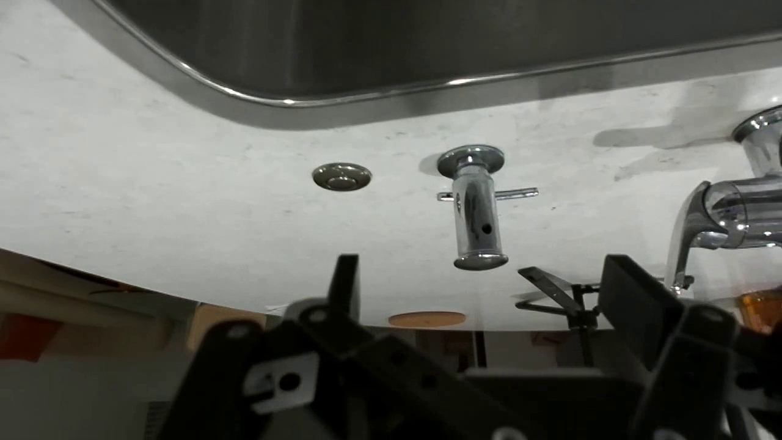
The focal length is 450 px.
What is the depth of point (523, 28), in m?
0.216
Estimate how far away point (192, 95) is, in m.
0.254
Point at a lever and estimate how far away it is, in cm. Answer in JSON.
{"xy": [684, 229], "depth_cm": 27.7}
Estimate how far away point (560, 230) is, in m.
0.498
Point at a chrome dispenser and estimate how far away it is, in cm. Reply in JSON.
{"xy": [478, 211], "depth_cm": 30.9}
